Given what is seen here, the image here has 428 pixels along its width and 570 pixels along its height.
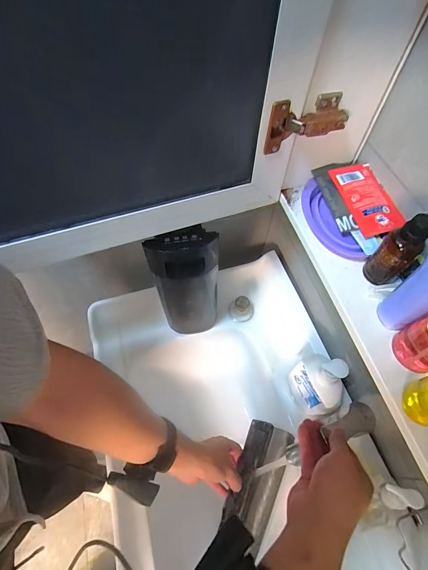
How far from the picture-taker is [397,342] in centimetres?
32.6

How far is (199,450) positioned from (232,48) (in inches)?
20.39

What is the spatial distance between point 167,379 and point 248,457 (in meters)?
0.248

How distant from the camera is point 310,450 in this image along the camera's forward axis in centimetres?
41.2

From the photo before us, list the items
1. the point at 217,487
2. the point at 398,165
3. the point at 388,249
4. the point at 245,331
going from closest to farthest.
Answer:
the point at 388,249 → the point at 398,165 → the point at 217,487 → the point at 245,331

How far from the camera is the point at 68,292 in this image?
0.784 m

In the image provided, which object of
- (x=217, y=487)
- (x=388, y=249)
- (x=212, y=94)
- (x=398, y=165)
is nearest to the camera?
(x=212, y=94)

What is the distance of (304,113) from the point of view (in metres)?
0.337

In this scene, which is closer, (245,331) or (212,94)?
(212,94)

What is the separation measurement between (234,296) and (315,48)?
1.749 ft

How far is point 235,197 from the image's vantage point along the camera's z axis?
1.329 feet

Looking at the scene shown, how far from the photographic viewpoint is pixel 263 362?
68.7cm

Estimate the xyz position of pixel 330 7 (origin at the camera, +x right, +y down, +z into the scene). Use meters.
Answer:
(0.096, -0.227, 0.252)

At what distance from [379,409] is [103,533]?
1.140 metres

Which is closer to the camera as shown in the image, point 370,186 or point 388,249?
point 388,249

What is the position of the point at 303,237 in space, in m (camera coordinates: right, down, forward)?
(0.117, -0.063, 0.404)

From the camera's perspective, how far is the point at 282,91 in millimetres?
301

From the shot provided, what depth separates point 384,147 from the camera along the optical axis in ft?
1.259

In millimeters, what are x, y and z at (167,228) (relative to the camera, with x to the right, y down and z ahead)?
(-61, -75, 405)

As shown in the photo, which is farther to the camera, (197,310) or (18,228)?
(197,310)

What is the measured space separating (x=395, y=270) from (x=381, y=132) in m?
0.180

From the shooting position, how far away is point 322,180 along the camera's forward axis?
40.7cm

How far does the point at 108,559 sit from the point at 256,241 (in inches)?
47.29
